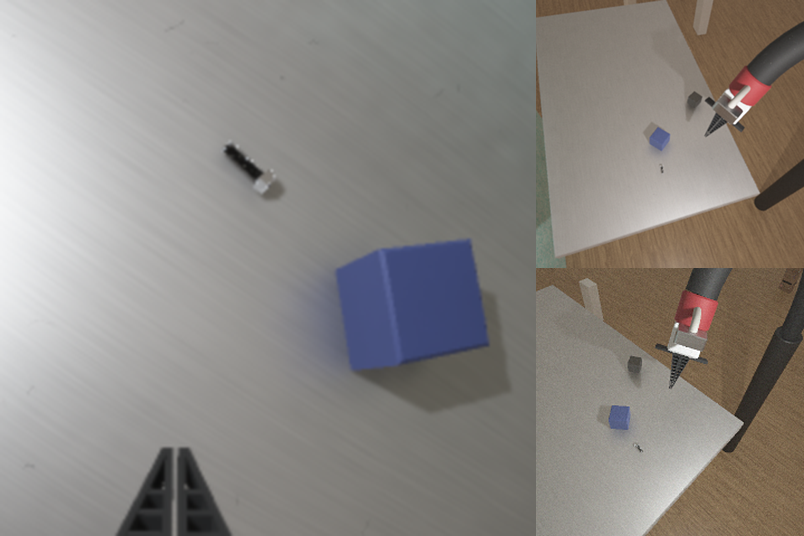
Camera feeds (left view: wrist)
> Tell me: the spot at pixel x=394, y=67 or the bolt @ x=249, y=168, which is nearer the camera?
the bolt @ x=249, y=168
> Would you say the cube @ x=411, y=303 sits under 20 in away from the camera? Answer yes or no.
yes
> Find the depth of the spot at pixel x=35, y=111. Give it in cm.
24.6 cm
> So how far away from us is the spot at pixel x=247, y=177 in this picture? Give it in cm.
26.8 cm
